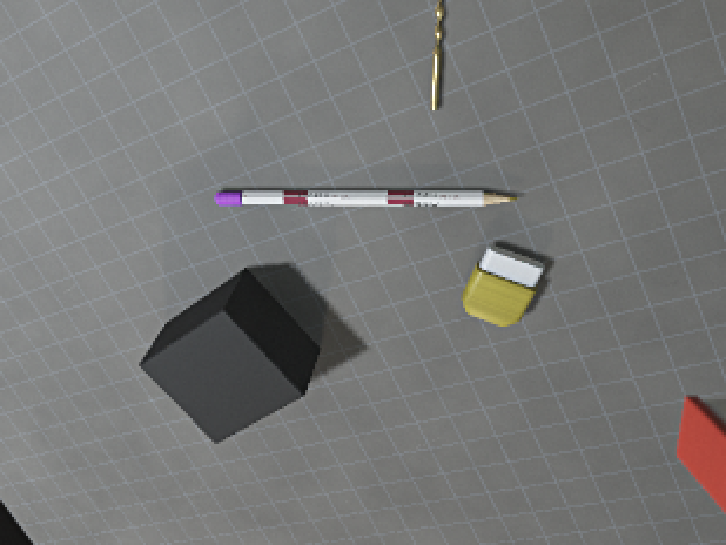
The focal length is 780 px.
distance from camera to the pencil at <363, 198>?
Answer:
14.7 inches
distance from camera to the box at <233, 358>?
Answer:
15.4 inches
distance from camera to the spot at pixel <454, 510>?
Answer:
18.7 inches
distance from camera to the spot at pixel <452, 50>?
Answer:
13.3 inches
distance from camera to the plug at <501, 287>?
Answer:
15.0 inches
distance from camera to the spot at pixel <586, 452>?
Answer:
17.2 inches
